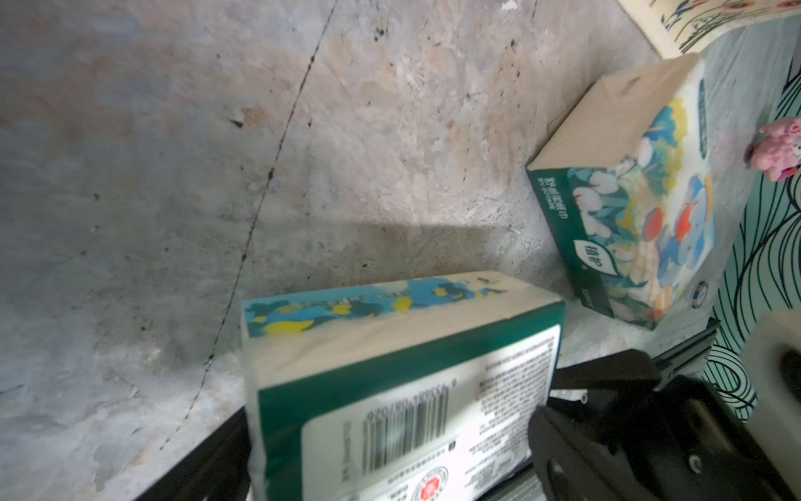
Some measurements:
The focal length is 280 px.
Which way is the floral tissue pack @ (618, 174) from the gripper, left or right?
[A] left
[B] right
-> B
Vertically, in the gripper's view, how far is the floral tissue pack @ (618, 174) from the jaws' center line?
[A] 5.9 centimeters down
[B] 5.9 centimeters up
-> B
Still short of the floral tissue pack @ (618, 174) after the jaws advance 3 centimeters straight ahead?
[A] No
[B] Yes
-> B
